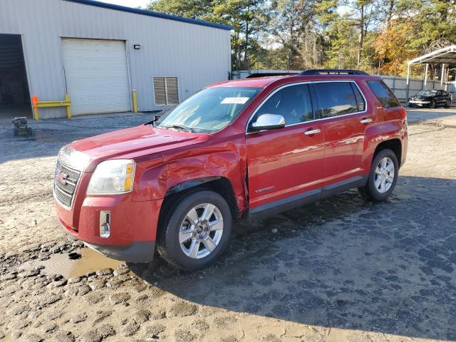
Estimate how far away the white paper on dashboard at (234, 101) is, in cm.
419.1
